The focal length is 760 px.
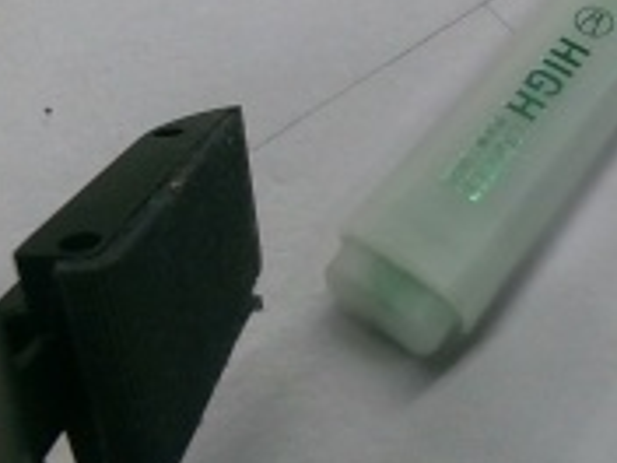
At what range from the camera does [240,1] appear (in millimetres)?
158

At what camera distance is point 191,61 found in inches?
6.05

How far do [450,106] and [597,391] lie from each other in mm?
58

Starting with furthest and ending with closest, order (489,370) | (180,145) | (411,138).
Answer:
(411,138) → (489,370) → (180,145)

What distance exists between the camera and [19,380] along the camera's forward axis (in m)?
0.075

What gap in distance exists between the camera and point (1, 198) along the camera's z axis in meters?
0.146

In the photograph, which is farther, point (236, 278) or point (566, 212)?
point (566, 212)

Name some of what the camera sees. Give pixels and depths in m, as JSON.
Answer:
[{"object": "highlighter", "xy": [552, 103], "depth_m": 0.120}]

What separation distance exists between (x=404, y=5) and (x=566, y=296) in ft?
0.225

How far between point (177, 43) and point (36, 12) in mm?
30

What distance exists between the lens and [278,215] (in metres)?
0.136

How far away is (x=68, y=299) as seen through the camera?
0.253ft

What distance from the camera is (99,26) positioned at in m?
0.161

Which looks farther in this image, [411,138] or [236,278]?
[411,138]

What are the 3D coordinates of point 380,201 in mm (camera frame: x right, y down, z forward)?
(11, -5, 118)

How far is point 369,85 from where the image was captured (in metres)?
0.145

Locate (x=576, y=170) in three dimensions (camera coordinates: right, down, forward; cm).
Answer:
(4.4, -1.0, 12.0)

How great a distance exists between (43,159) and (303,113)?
4.7 cm
